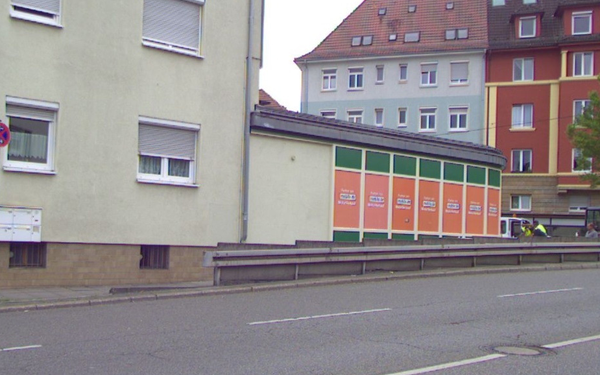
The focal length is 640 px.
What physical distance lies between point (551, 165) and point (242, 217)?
39.9 metres

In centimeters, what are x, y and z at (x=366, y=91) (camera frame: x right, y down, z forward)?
(507, -743, 5347)

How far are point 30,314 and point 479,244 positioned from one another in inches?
527

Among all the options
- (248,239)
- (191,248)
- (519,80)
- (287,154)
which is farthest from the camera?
(519,80)

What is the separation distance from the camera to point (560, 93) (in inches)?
1969

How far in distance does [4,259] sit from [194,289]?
12.5 feet

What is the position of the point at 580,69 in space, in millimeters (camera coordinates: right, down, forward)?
(19687, -8057, 50288)

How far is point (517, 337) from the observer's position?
8.12 m

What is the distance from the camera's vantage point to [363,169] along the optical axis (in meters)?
18.6

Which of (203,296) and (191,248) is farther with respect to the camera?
(191,248)

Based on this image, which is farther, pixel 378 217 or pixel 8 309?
pixel 378 217

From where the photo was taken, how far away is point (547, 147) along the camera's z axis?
50.6 metres

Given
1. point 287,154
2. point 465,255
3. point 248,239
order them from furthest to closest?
point 465,255 → point 287,154 → point 248,239

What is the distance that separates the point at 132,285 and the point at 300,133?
693 cm

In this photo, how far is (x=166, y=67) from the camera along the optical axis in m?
14.3

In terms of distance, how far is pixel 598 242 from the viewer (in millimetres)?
22802

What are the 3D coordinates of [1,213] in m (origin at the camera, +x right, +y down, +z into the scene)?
(-5.72, 0.46, 11.55)

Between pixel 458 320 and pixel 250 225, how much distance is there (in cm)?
753

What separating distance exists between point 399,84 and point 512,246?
3463cm

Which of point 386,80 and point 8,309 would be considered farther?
point 386,80

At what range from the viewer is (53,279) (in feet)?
40.5

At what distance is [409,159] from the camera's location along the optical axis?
19966 millimetres

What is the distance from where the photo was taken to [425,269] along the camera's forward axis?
16.6 m
